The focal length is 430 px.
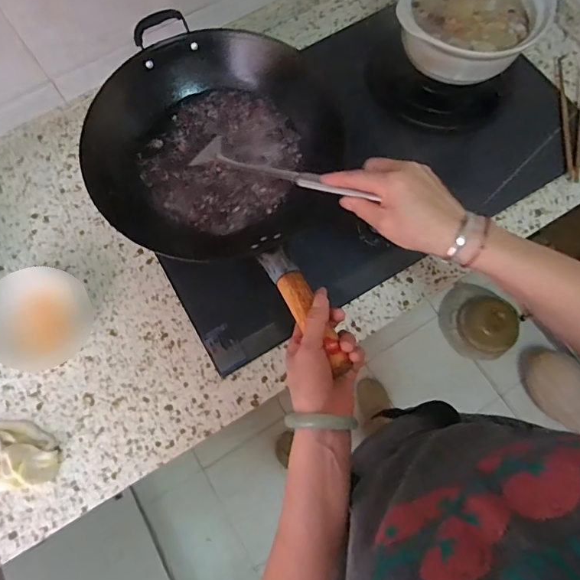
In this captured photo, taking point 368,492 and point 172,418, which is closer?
point 368,492

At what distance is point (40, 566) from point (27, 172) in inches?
36.45

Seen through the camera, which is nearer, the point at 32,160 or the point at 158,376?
the point at 158,376

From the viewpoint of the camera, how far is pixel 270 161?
614 mm

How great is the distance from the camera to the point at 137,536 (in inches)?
47.30

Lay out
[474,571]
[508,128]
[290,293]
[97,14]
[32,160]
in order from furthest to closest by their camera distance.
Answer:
[508,128] > [32,160] > [97,14] > [290,293] > [474,571]

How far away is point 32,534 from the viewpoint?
57.9 cm

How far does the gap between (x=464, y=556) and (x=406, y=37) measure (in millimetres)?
651

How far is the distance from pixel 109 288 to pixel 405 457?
19.23 inches

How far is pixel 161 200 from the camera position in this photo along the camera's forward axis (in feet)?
1.949

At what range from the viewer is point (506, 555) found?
260 millimetres

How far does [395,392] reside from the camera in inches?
55.48

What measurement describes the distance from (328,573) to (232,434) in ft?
3.375

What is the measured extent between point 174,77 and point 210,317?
363mm

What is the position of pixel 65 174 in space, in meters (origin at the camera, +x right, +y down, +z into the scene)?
(-0.392, -0.203, 0.711)

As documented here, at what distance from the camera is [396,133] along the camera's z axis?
854 millimetres

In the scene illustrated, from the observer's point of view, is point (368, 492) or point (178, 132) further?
point (178, 132)

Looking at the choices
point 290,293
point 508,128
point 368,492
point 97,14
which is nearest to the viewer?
point 368,492

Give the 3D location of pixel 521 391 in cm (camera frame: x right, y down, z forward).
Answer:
(68.5, 29.4, 137.4)

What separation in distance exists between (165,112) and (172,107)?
0.041 feet

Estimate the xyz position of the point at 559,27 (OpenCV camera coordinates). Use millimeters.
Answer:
(488, -482, 788)

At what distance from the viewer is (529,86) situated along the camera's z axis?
31.10 inches

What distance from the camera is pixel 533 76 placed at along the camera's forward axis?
0.775 m
